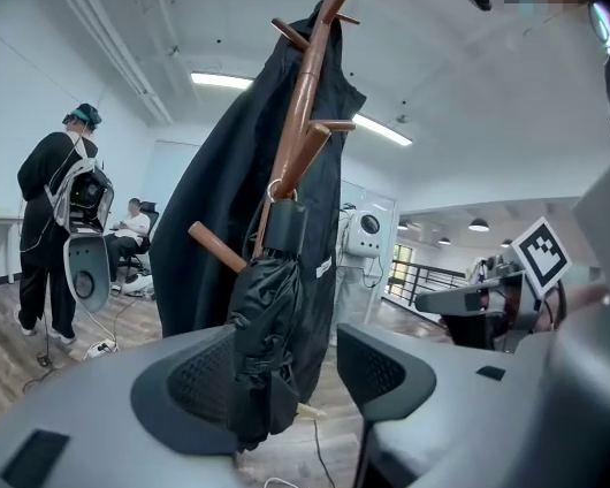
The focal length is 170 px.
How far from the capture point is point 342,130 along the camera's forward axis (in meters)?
0.249

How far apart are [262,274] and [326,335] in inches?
9.43

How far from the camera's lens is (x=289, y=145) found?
21.7cm

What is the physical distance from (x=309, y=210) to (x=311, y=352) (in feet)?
0.831

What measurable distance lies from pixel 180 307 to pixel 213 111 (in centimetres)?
398.6

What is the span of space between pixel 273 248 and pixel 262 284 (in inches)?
1.52

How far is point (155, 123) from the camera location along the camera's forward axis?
7.730 feet

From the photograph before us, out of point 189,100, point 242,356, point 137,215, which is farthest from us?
point 189,100

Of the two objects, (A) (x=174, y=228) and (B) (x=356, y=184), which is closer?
(A) (x=174, y=228)

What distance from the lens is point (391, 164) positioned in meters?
3.996

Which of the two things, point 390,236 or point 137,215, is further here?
point 390,236

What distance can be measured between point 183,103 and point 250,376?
14.632 feet

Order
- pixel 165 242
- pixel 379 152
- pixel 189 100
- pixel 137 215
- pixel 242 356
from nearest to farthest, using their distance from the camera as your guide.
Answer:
pixel 242 356, pixel 165 242, pixel 137 215, pixel 189 100, pixel 379 152

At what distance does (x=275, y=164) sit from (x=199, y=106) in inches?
161.43

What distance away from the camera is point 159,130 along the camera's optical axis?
96.18 inches

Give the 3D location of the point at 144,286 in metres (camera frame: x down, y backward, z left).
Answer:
(0.513, -1.544, 1.904)

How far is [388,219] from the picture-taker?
13.549ft

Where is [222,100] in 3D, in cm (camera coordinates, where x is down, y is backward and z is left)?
(-275.7, -252.0, 149.3)

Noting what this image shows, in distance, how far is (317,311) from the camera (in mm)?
279

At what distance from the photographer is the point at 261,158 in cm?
24.7

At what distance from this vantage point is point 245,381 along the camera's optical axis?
5.39 inches

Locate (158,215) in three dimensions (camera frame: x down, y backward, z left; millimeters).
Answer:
(-500, -2378, 2522)

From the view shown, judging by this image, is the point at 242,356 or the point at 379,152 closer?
the point at 242,356
